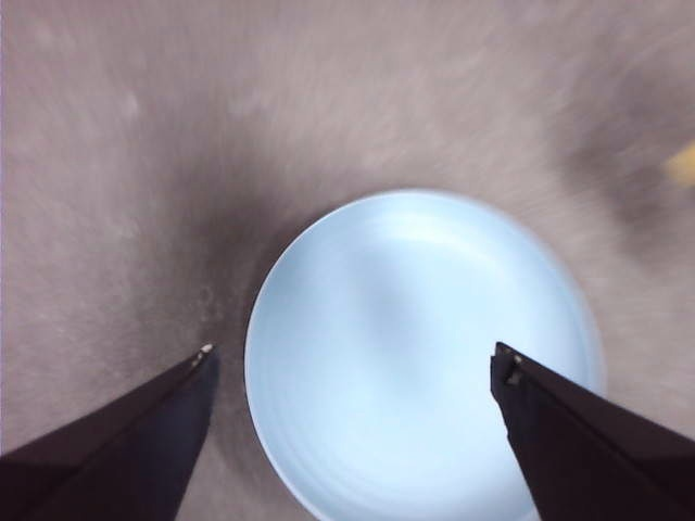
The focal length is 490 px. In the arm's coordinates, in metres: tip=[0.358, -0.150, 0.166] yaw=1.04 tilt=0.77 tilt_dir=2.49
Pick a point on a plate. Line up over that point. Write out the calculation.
Plate: pixel (418, 359)
Where the gripper would land: (324, 418)
Error right in the image ≈ 0.054 m
Error up in the image ≈ 0.033 m
Image right, in the arm's axes = (cos(yaw), sin(yaw)) = (cos(1.04), sin(1.04)) = (0.506, 0.862)
Image up, in the arm's axes = (-sin(yaw), cos(yaw)) = (-0.862, 0.506)
Move = error right · image right + error up · image up = 0.054 · (0.506, 0.862) + 0.033 · (-0.862, 0.506) = (-0.001, 0.063) m
Goal = tip + move = (0.358, -0.150) + (-0.001, 0.063) = (0.357, -0.087) m
Length of the move = √((-0.001)² + 0.063²) = 0.063 m
Lined up to begin with (within 0.02 m)? 0.063 ≥ 0.02, so no
